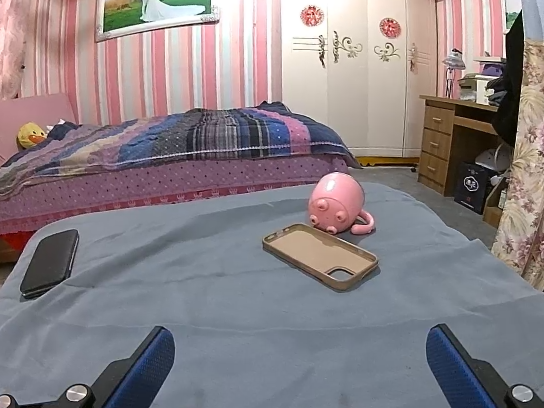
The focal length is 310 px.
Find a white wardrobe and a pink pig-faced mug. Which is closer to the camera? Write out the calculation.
White wardrobe: at (358, 20), depth ≈ 222.4 cm
Pink pig-faced mug: at (338, 196), depth ≈ 42.7 cm
Compare the depths: 42.7 < 222.4
Closer: pink pig-faced mug
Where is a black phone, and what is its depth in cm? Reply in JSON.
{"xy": [52, 259], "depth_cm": 34.5}
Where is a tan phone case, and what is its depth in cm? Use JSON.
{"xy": [308, 248], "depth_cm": 40.9}
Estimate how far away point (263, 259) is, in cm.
39.0
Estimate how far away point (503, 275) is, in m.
0.35
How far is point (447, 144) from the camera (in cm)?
202.0
